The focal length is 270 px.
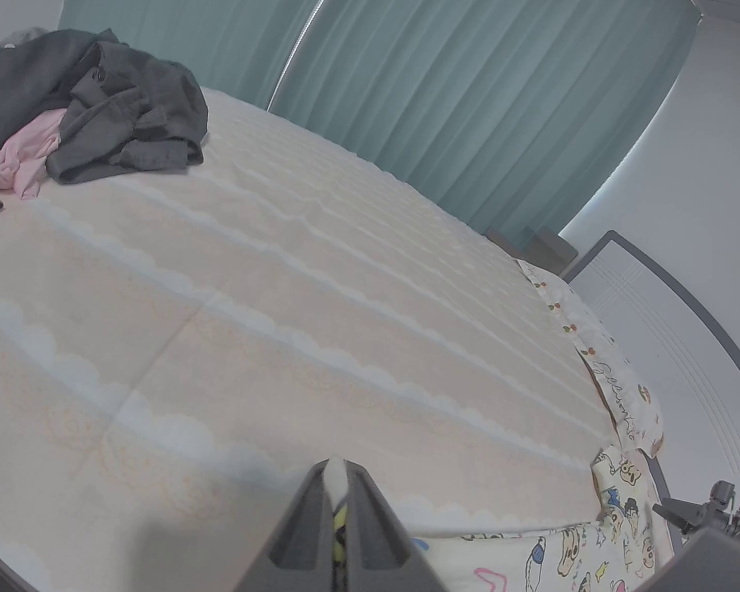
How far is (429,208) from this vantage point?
2.718ft

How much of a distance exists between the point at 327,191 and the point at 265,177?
0.346 feet

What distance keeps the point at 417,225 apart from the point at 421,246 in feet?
0.43

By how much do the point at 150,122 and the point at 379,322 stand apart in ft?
1.02

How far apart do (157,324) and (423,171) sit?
136.4 centimetres

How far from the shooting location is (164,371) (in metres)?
0.09

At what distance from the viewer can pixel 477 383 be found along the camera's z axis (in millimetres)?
228

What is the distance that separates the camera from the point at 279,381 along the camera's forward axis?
0.411ft

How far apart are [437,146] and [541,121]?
0.57 metres

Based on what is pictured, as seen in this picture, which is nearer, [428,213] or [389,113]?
[428,213]

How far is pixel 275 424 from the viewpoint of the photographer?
107mm

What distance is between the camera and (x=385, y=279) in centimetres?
27.4

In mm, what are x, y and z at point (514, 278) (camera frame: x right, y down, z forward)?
(456, -62, 800)

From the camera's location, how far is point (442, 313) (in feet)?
0.96

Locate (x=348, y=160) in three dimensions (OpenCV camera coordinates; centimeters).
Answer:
(-5.5, -40.7, 75.5)

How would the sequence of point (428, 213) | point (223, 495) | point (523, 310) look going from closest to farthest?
1. point (223, 495)
2. point (523, 310)
3. point (428, 213)

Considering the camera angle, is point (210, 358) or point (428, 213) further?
point (428, 213)

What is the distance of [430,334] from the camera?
242mm

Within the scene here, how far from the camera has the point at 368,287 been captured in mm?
244

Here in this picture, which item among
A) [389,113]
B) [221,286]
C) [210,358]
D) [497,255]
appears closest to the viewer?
[210,358]

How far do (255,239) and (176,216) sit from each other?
6.8 centimetres

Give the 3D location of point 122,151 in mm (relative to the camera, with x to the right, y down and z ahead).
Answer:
(-231, -150, 175)
